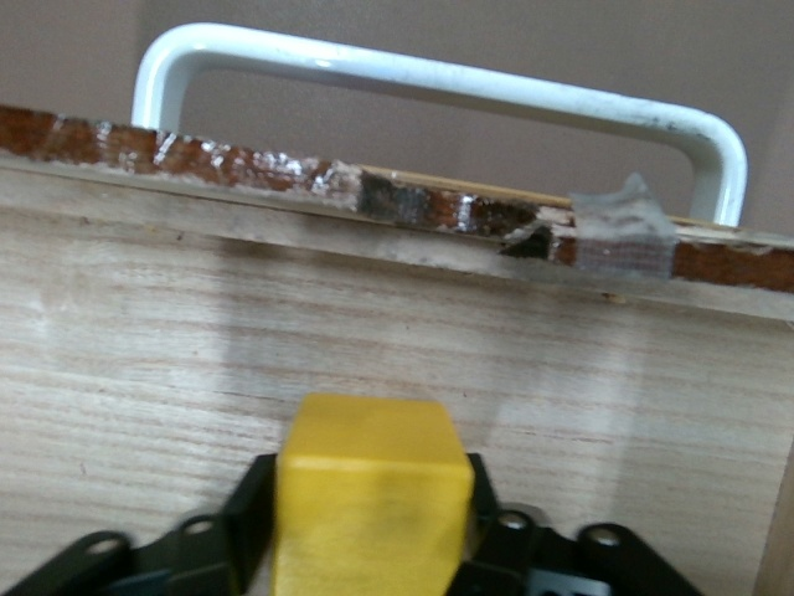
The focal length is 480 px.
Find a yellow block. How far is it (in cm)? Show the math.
Position in the image: (376, 477)
Endpoints: (277, 493), (469, 502)
Size in the image = √((469 - 277)² + (502 - 493)²) = 192 px
Actual size ≈ 4.9 cm
Distance = focal length × actual size / size in the image = 480 × 4.9 / 192 = 12.2 cm
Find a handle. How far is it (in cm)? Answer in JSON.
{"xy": [186, 50], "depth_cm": 11.9}
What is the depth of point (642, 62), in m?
0.257
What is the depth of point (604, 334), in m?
0.171
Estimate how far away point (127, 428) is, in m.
0.166
